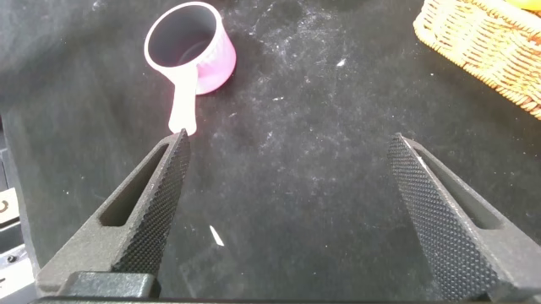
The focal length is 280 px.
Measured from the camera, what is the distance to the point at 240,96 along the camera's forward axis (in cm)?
30.0

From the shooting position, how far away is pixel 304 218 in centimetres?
23.8

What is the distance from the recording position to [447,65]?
0.249 meters

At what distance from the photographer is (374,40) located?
279mm

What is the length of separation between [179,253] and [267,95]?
0.591 ft

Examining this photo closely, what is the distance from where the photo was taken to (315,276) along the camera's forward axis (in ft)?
0.721

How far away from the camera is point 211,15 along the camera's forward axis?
288mm

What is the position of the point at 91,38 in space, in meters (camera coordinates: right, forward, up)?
(-0.268, 0.411, 0.176)

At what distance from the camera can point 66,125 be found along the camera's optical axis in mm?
360

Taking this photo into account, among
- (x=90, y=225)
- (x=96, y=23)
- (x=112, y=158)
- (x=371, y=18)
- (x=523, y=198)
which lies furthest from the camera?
(x=96, y=23)

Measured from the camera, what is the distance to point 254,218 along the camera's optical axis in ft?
0.820

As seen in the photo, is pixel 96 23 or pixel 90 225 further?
pixel 96 23

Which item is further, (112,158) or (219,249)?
(112,158)

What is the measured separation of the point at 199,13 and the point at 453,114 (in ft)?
0.890

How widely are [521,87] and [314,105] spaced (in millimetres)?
163

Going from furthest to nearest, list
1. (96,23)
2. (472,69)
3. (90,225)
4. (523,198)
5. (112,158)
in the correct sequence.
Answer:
(96,23) → (112,158) → (472,69) → (523,198) → (90,225)

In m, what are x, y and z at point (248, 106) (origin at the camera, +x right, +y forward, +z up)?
(-0.021, 0.293, 0.051)

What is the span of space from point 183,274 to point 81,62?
34.5 centimetres

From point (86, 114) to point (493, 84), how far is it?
447 mm

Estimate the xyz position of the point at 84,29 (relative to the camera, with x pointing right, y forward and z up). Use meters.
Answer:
(-0.286, 0.423, 0.195)

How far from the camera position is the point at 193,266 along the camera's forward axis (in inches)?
9.83

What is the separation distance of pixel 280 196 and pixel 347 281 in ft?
0.288

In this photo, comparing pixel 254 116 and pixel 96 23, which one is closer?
pixel 254 116
